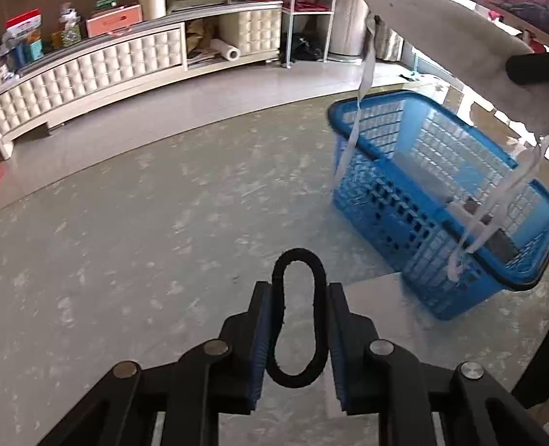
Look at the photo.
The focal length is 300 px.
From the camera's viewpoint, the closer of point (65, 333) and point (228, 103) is point (65, 333).
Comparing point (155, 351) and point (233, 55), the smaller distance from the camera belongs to point (155, 351).
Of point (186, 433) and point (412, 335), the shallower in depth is point (186, 433).
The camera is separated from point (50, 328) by 0.250 meters.
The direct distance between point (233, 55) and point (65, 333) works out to 1.610 meters.
